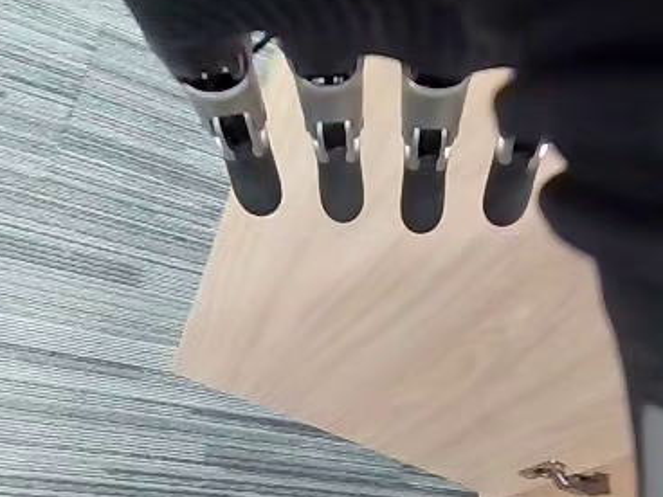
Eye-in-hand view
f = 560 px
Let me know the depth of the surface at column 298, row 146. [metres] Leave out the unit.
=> 0.287
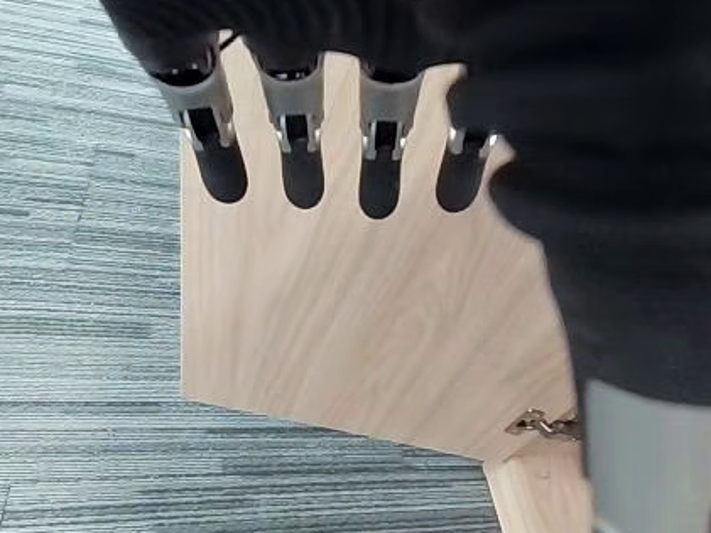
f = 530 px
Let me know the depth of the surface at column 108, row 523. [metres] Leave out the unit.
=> 0.489
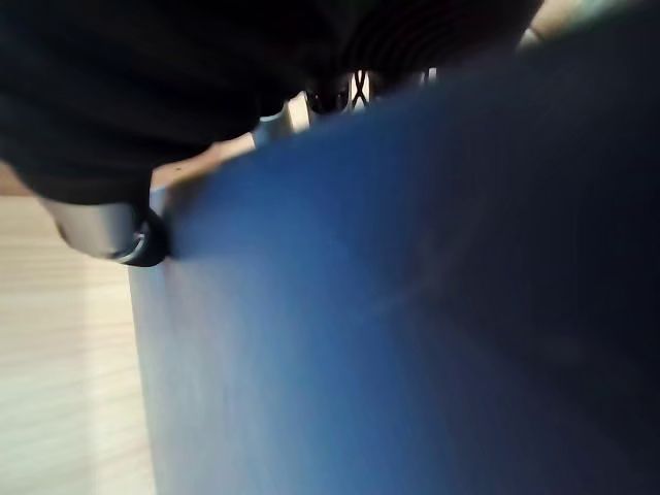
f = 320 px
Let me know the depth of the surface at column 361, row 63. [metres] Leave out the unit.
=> 0.068
